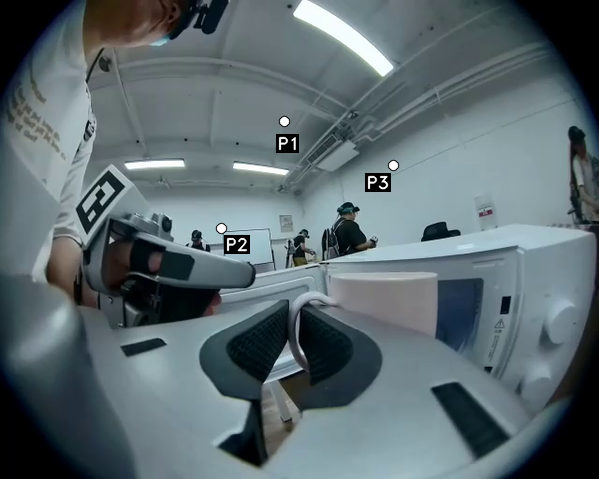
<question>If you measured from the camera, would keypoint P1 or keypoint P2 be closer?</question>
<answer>Keypoint P1.</answer>
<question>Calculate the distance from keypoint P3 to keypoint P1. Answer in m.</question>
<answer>2.18 m</answer>
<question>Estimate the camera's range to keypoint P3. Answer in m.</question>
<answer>About 2.15 m from the camera.</answer>
